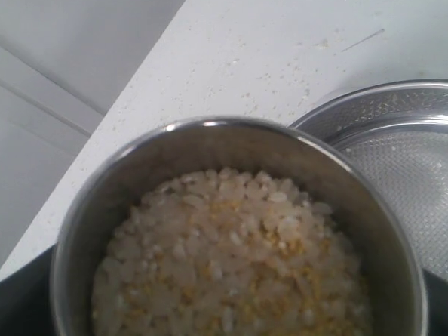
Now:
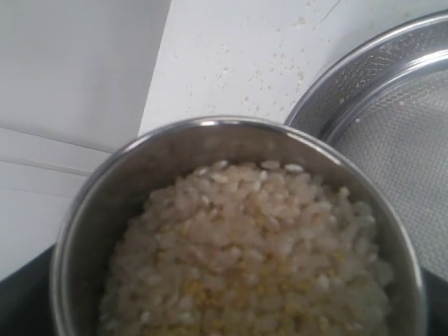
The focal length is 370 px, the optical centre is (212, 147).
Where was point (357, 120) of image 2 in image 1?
[347, 149]
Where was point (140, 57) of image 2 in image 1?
[141, 17]
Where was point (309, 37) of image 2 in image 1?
[327, 60]
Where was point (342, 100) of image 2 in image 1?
[339, 128]
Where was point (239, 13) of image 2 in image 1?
[267, 13]
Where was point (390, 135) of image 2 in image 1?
[373, 172]
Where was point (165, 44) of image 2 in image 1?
[182, 14]
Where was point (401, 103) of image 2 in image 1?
[393, 148]
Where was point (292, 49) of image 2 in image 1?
[307, 65]
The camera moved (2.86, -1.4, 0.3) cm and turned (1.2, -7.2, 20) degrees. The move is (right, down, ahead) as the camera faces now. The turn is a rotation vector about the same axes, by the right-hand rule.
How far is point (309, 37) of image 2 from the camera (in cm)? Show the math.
Match in image 1: (327, 60)
Lens distortion: small
With the camera's turn undone = (327, 60) rotated by (-1.2, 7.2, -20) degrees = (341, 21)
Disparity in x = 341 - 309 = 32 px
Pixels from centre = 341 - 212 = 129 px
Depth = (focal length * move right - pixels from centre * move ahead) / disparity = (370 * 2.86 - 129 * 0.3) / 32 = (1058.2 - 38.7) / 32 = 1019.5 / 32 = 31.9 cm
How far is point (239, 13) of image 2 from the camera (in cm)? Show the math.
Match in image 1: (267, 13)
Lens distortion: small
With the camera's turn undone = (267, 13) rotated by (-1.2, 7.2, -20) degrees = (265, 0)
Disparity in x = 265 - 239 = 26 px
Pixels from centre = 265 - 212 = 53 px
Depth = (focal length * move right - pixels from centre * move ahead) / disparity = (370 * 2.86 - 53 * 0.3) / 26 = (1058.2 - 15.9) / 26 = 1042.3 / 26 = 40.1 cm
